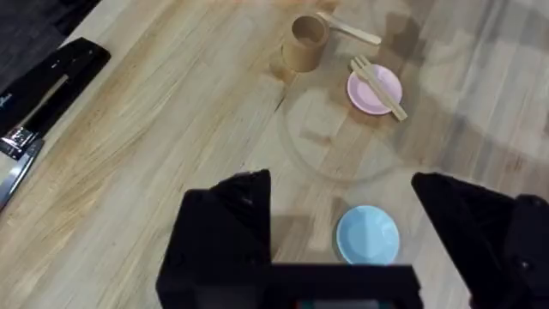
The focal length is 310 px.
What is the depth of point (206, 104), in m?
0.436
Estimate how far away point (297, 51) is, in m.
0.419
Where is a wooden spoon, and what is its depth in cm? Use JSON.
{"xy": [346, 31], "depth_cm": 48.2}
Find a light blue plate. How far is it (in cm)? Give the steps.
Pixel: (367, 235)
Edges: (335, 235), (399, 235)
Span in pixels = 399 − 335 = 64 px
Actual span ≈ 8.1 cm
Depth = focal length × actual span ÷ span in pixels = 310 × 8.1 ÷ 64 = 39.2 cm
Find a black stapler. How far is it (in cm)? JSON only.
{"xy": [39, 102], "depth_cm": 38.7}
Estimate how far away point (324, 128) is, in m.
0.437
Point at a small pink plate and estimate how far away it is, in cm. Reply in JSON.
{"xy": [365, 96], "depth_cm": 45.0}
